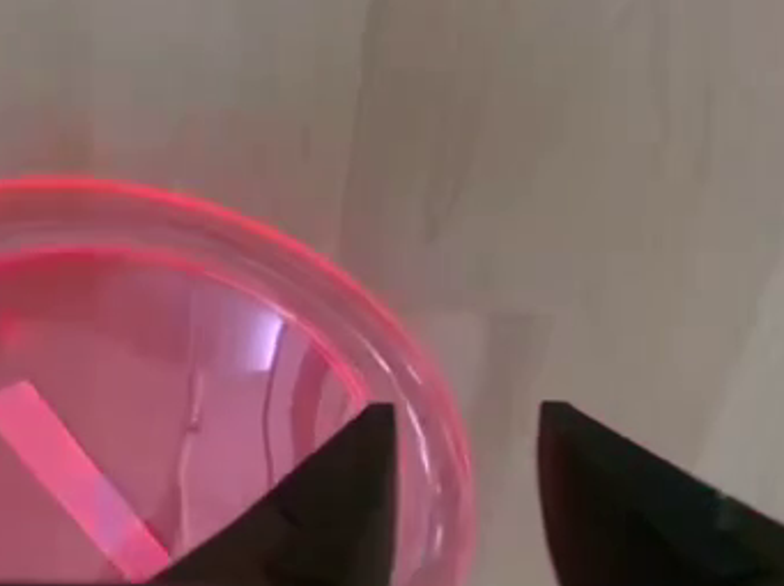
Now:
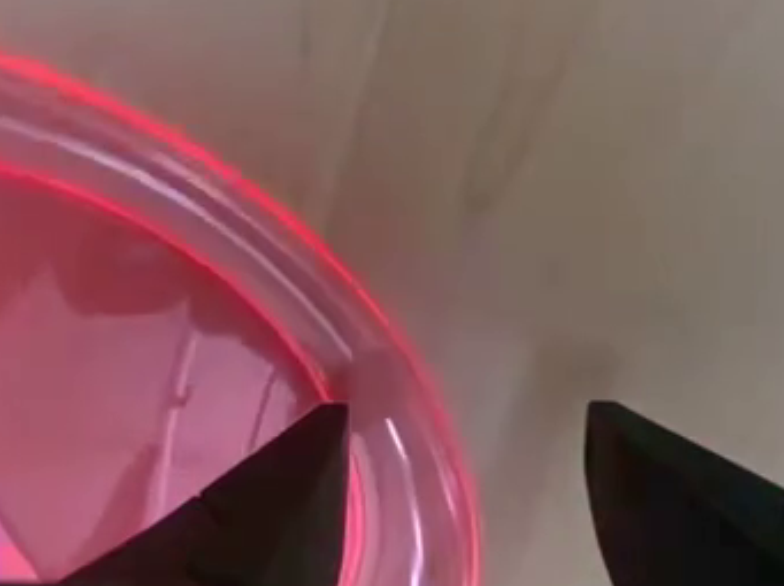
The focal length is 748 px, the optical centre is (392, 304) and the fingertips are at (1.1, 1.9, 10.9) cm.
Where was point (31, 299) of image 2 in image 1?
[145, 341]
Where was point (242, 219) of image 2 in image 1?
[288, 265]
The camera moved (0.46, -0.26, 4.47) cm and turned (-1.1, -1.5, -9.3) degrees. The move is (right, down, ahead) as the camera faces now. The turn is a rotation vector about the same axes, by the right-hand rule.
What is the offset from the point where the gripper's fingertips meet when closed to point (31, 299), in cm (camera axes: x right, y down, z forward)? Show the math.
Match in image 1: (145, 341)
Lens distortion: small
Without the rotation = (145, 341) rotated by (1.1, 1.5, 9.3) degrees = (165, 288)
Shift in x = 165 - 31 = 134 px
Pixels from centre = 165 - 392 = -227 px
Depth = (focal length * move right - pixels from centre * move ahead) / shift = (748 * 0.46 - (-227) * 4.47) / 134 = (344.08 - (-1014.69)) / 134 = 1358.77 / 134 = 10.1 cm
Right of the camera = (x - centre x) * depth / focal length = (31 - 392) * 10.1 / 748 = -4.9 cm
Down from the camera = (y - centre y) * depth / focal length = (299 - 304) * 10.1 / 748 = -0.1 cm
Offset = (right, down, depth) - fingertips = (-4.9, -0.1, 10.1) - (1.1, 1.9, 10.9) = (-6.0, -2.0, -0.8) cm
Would the fingertips close on that exact spot? no
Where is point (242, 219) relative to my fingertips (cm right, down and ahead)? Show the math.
Match in image 1: (288, 265)
Lens distortion: small
Without the rotation = (288, 265) rotated by (1.1, 1.5, 9.3) degrees = (316, 236)
Shift in x = 316 - 242 = 74 px
Pixels from centre = 316 - 392 = -76 px
Depth = (focal length * move right - pixels from centre * move ahead) / shift = (748 * 0.46 - (-76) * 4.47) / 74 = (344.08 - (-339.72)) / 74 = 683.8 / 74 = 9.2 cm
Right of the camera = (x - centre x) * depth / focal length = (242 - 392) * 9.2 / 748 = -1.8 cm
Down from the camera = (y - centre y) * depth / focal length = (219 - 304) * 9.2 / 748 = -1.0 cm
Offset = (right, down, depth) - fingertips = (-1.8, -1.0, 9.2) - (1.1, 1.9, 10.9) = (-2.9, -2.9, -1.7) cm
Would the fingertips close on that exact spot? no
